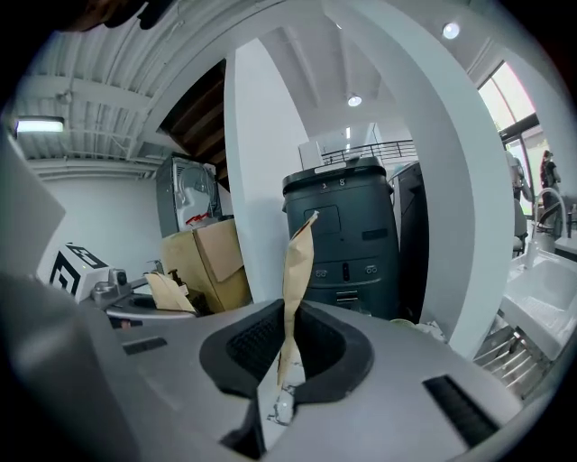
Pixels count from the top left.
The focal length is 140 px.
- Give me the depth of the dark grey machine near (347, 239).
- Approx. 56.8 centimeters.
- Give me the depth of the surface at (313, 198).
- Approx. 60.2 centimeters.
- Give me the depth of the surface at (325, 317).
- Approx. 5.8 centimeters.
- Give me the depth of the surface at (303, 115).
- Approx. 417.7 centimeters.
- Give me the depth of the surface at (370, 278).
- Approx. 55.1 centimeters.
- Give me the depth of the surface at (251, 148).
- Approx. 71.1 centimeters.
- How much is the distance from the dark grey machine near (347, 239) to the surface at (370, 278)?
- Approx. 21.5 centimeters.
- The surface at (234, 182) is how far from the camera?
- Approx. 64.6 centimeters.
